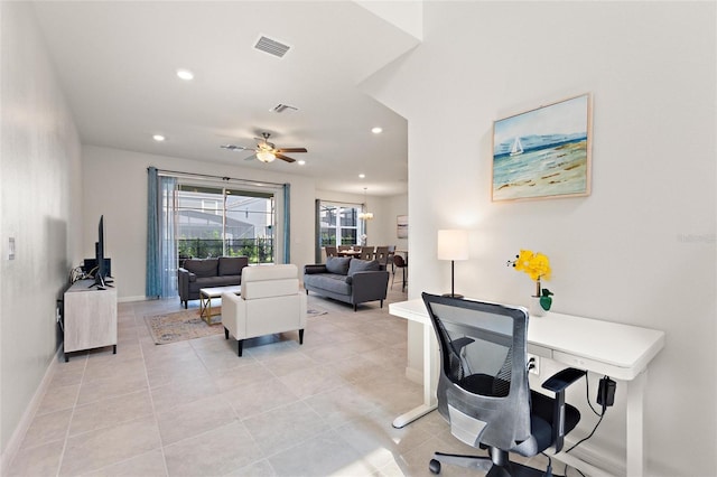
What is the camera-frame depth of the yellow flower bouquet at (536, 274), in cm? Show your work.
Edge pixels: (519, 250), (551, 307)
Physical size across the line of sight ≈ 40.4 cm
Size in the image = √((551 - 519)² + (307 - 250)²) = 65 px
Focal length ≈ 320 px
Distance = focal length · physical size / size in the image = 320 · 40.4 / 65 = 198.9 cm
